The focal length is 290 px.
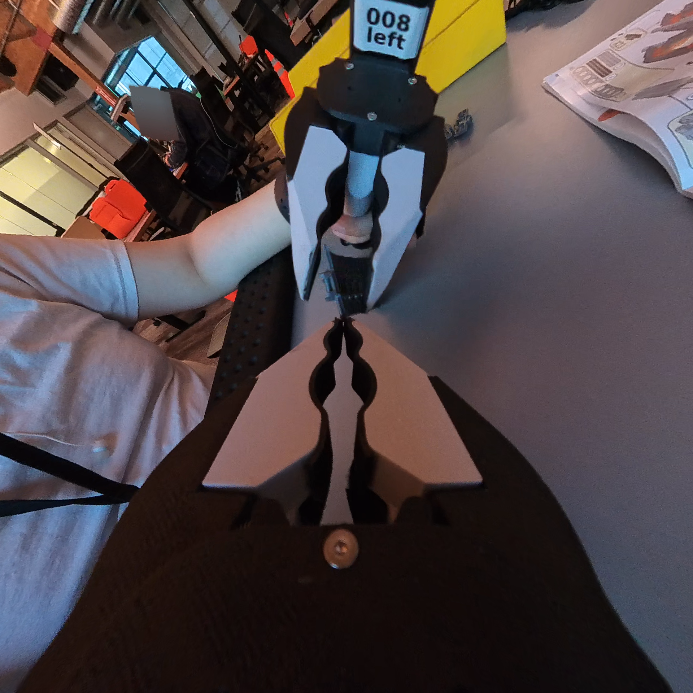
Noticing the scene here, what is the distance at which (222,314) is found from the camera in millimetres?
2257

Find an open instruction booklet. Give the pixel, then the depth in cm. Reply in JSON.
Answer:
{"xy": [618, 94], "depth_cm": 18.9}

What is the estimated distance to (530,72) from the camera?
0.886ft

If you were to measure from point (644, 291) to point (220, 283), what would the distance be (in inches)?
16.09

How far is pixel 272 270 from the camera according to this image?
34.8 centimetres

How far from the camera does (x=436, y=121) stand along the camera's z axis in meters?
0.177

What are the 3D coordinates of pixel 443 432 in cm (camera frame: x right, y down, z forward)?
(2.5, 2.3, 7.6)

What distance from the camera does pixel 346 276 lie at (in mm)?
146

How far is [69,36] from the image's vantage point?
183.60 inches

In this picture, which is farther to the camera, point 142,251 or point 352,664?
point 142,251

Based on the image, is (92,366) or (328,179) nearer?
(328,179)

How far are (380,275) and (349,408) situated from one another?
0.101 meters

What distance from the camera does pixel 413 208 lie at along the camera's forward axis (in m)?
0.158

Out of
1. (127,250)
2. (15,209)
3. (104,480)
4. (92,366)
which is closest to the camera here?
(104,480)

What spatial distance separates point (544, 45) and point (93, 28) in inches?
308.05

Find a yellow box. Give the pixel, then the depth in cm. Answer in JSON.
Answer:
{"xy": [469, 45], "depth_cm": 32.0}

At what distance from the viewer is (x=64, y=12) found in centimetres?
401.2

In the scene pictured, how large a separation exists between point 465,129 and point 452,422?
0.315m

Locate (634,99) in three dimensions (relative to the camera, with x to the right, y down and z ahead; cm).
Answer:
(17.1, -14.6, 17.2)
